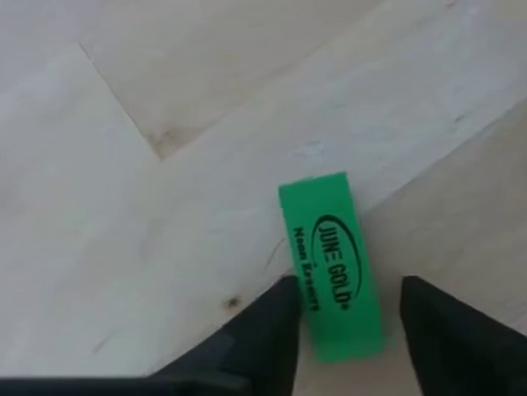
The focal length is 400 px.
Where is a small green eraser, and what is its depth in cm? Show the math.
Position in the image: (332, 265)
Edge pixels: (311, 178), (354, 358)
Span in pixels = sqrt((354 - 311)^2 + (358 - 178)^2) = 185 px
Actual span: about 4.7 cm
Distance from the camera = focal length * actual span / span in pixels = 400 * 4.7 / 185 = 10.2 cm
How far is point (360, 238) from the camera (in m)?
0.101
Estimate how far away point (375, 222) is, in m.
0.107
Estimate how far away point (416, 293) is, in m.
0.095
